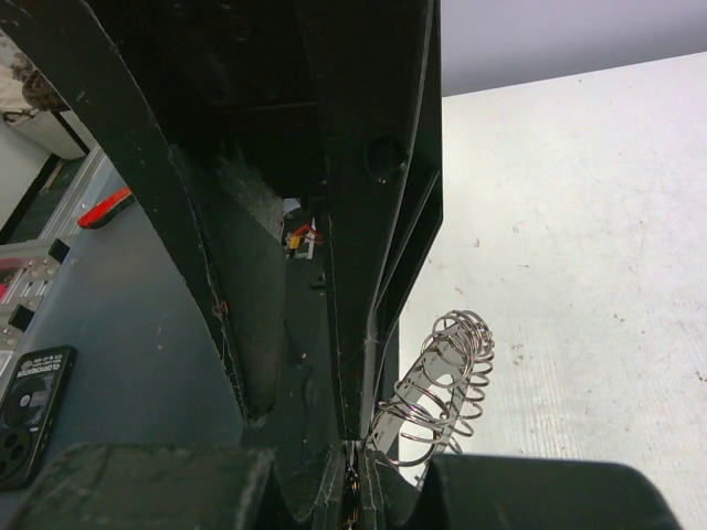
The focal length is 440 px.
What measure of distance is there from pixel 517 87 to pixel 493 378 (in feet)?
1.473

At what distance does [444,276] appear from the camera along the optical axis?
48.4 cm

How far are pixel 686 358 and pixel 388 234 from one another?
0.405 m

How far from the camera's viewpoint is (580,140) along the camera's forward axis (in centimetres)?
54.4

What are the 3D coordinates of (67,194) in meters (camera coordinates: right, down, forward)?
(-0.513, -0.124, 0.779)

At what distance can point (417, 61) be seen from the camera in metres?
0.070

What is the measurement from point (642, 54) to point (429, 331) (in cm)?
58.7

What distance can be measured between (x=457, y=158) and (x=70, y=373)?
1.860 feet

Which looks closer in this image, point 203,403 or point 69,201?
point 203,403

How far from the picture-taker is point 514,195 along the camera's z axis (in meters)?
0.522

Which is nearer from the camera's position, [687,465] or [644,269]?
[687,465]

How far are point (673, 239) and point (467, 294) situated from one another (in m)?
0.212

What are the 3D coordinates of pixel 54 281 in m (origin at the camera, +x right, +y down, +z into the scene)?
(-0.455, 0.027, 0.660)

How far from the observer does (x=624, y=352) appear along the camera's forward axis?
386 mm

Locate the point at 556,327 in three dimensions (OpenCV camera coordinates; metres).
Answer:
(0.197, 0.062, 0.416)

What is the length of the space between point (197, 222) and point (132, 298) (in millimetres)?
566

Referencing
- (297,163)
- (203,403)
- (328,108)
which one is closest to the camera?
(328,108)

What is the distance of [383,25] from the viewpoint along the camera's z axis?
0.067 metres

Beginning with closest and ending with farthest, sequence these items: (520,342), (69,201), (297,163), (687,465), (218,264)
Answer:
(218,264) < (297,163) < (687,465) < (520,342) < (69,201)

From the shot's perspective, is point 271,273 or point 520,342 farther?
point 520,342

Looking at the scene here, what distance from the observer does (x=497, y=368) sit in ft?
1.344

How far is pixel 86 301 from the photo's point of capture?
24.10 inches

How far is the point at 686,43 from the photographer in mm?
653
